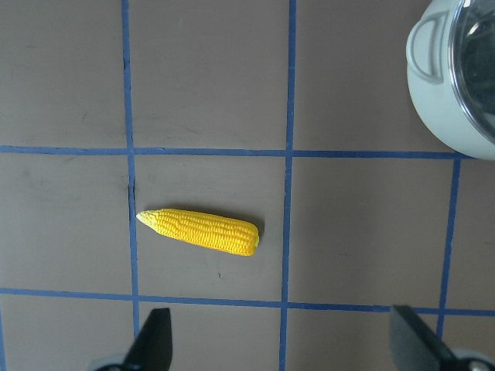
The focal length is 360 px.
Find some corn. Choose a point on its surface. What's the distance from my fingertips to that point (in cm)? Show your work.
Where the fingertips would meet: pixel (277, 315), depth ≈ 16.0 cm
Corn: pixel (199, 230), depth ≈ 50.7 cm
Ahead = object depth - fingertip depth = 50.7 - 16.0 = 34.7 cm
Right of the fingertips ≈ -8.4 cm
Down from the fingertips ≈ 0.7 cm
Distance = √(ahead² + right² + down²) = √(34.7² + (-8.4)² + 0.7²) = 35.7 cm
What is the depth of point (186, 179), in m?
0.545
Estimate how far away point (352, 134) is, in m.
0.516
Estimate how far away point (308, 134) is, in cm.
52.1
